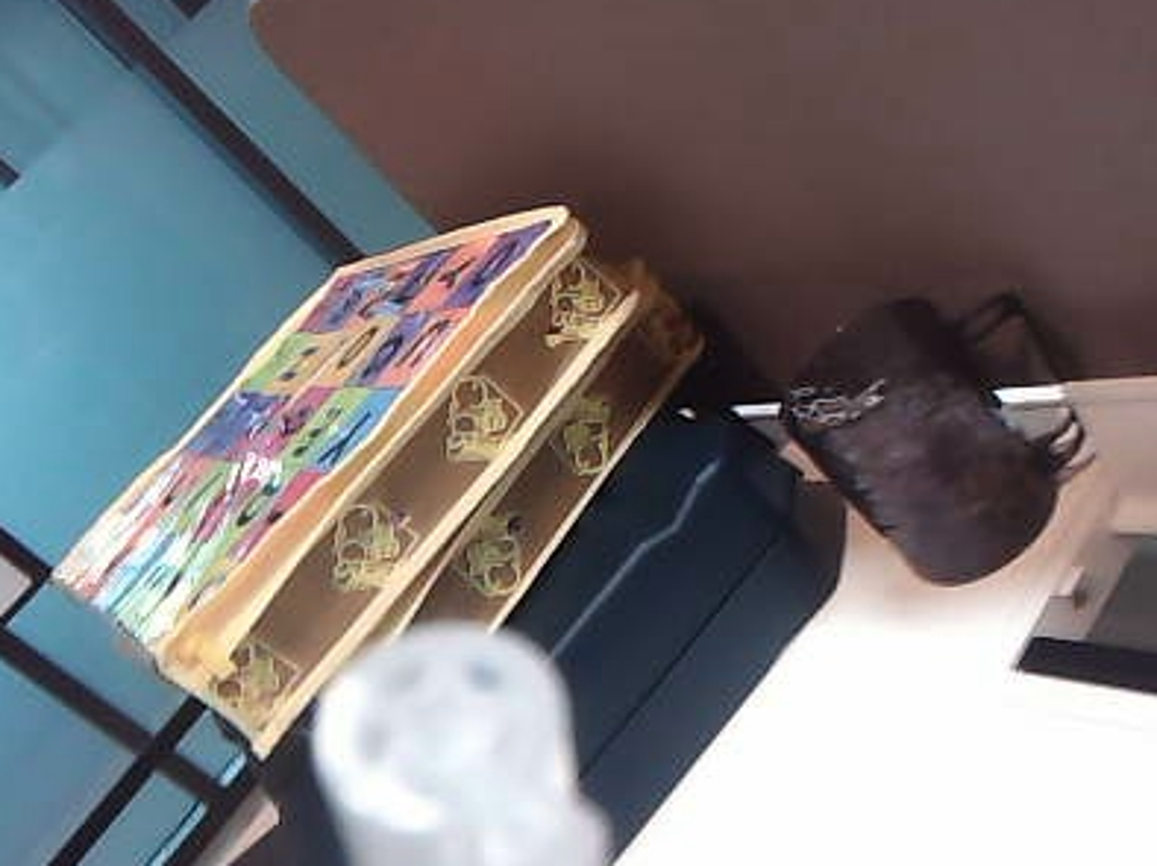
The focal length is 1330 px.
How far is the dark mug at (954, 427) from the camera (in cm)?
55.3
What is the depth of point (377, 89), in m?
0.70
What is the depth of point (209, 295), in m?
2.90
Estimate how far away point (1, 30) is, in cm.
362.7
